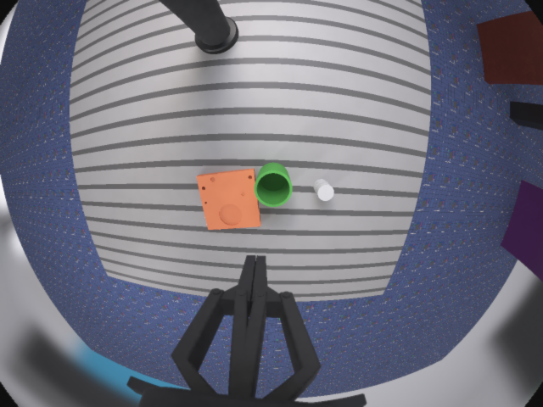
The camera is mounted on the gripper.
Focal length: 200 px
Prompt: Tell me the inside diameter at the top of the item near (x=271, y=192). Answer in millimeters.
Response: 57

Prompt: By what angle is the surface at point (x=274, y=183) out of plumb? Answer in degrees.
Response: 90

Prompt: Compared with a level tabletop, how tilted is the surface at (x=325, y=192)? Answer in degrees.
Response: 0

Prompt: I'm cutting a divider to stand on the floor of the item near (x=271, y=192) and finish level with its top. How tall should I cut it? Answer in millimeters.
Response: 76

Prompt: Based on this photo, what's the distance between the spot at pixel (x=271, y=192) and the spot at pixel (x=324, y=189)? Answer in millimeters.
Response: 111

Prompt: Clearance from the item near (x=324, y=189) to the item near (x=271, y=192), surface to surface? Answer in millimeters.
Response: 55

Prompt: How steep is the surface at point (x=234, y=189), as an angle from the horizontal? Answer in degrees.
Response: 0

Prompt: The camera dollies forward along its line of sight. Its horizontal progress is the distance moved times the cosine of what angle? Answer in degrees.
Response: 69

